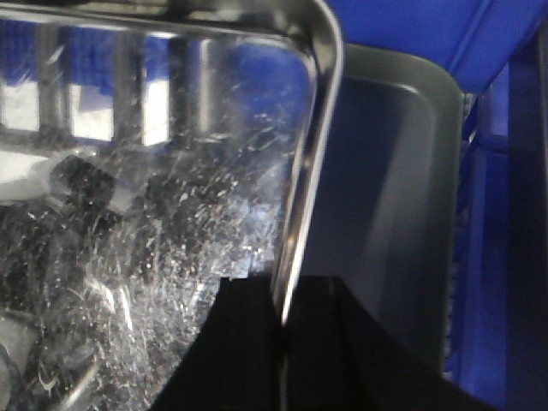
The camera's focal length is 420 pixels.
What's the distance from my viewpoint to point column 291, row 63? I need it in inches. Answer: 6.9 in
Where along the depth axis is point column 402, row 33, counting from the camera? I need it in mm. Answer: 226 mm
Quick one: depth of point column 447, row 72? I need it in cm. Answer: 23.2 cm
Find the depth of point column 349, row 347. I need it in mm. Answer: 79 mm
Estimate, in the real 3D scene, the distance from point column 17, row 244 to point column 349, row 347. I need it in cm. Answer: 14.4 cm
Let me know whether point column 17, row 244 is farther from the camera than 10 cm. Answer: yep
